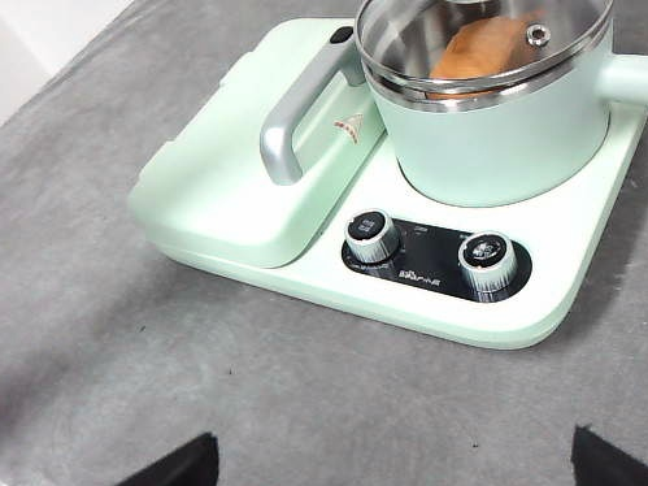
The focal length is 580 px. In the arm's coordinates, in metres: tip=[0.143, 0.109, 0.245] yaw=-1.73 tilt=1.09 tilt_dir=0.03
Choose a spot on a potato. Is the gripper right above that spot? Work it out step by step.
Potato: pixel (481, 48)
Going straight down, the gripper lands: below the image
Error right in the image ≈ 0.027 m
Error up in the image ≈ 0.294 m
Image right, in the arm's axes = (cos(yaw), sin(yaw)) = (cos(-1.73), sin(-1.73)) = (-0.159, -0.987)
Image up, in the arm's axes = (-sin(yaw), cos(yaw)) = (0.987, -0.159)
Move = error right × image right + error up × image up = 0.027 × (-0.159, -0.987) + 0.294 × (0.987, -0.159) = (0.286, -0.073) m
Goal = tip + move = (0.143, 0.109) + (0.286, -0.073) = (0.429, 0.036) m
Length of the move = √(0.286² + (-0.073)²) = 0.295 m
Lined up (within 0.02 m)? 0.295 ≥ 0.02, so no
